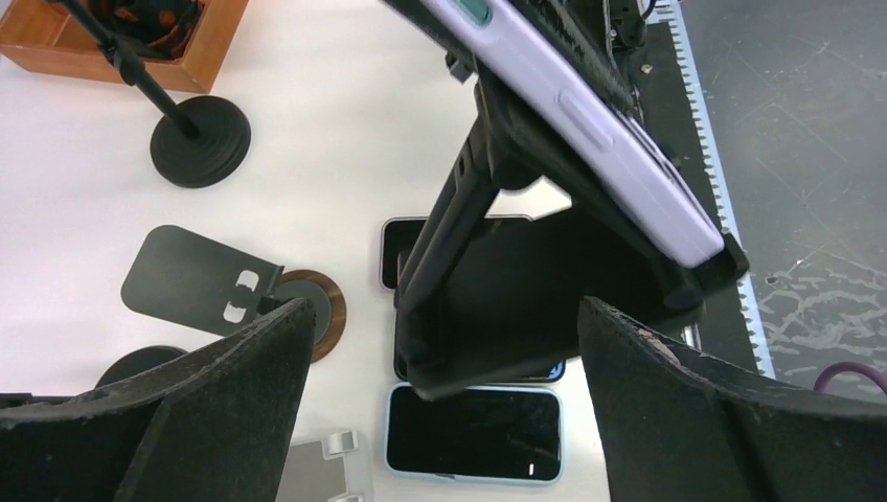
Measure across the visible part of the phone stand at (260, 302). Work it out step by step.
Real size ≈ 17.6 cm
Opposite edges: (134, 262), (343, 329)
Size in the image = √((343 - 134)² + (329 - 262)²) = 219 px
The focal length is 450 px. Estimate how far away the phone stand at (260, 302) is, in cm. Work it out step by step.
Depth = focal length × real size / size in the image = 450 × 17.6 / 219 = 36.2 cm
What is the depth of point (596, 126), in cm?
10.5
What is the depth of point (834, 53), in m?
0.465
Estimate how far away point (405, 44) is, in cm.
52.7
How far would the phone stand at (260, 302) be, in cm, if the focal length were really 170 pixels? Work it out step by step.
Depth = focal length × real size / size in the image = 170 × 17.6 / 219 = 13.7 cm
